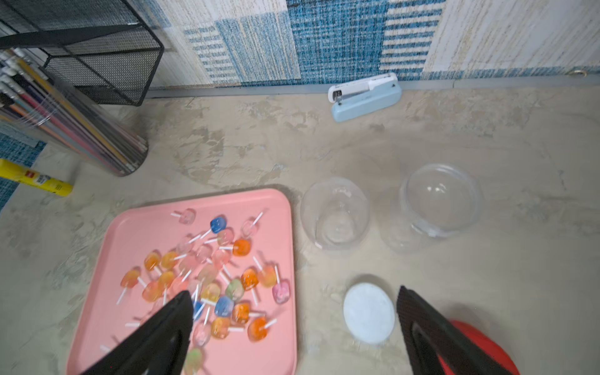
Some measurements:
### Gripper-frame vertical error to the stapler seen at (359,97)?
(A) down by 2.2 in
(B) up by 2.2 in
B

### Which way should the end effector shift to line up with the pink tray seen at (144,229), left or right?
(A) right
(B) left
B

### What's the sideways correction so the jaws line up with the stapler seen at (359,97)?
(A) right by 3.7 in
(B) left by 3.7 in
A

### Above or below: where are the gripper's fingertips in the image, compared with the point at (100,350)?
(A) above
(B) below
A

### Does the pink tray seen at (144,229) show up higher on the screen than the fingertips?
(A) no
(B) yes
B

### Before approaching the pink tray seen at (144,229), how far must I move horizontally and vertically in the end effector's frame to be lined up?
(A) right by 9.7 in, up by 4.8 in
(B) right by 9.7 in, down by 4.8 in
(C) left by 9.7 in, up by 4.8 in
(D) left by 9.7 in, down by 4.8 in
D

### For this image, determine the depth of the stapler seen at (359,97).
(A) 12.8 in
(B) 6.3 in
A

